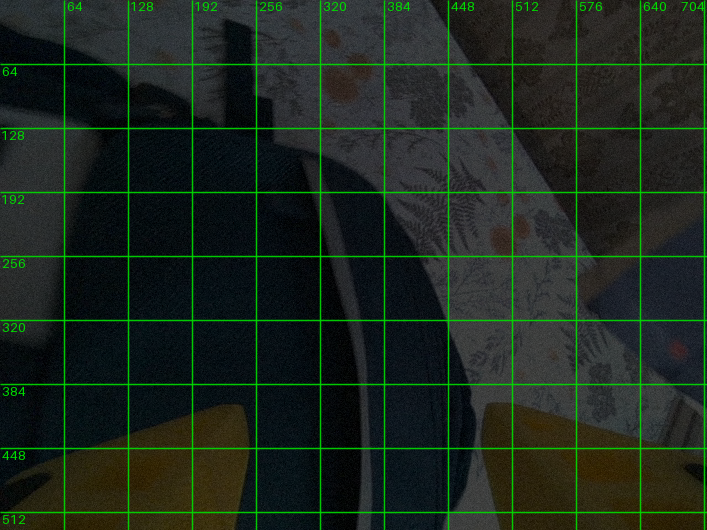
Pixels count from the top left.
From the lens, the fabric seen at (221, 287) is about 17.8 cm away.
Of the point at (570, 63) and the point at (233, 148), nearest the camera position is the point at (233, 148).
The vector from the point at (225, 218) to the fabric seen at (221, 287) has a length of 3.4 cm.
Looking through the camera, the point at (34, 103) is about 18.4 cm away.
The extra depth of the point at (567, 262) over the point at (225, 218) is 32.5 cm.
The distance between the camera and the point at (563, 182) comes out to 59.2 cm.
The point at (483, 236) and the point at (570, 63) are 25.5 cm apart.
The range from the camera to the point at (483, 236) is 45.6 cm.
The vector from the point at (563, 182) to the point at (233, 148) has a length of 52.0 cm.
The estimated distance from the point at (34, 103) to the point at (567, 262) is 52.0 cm.
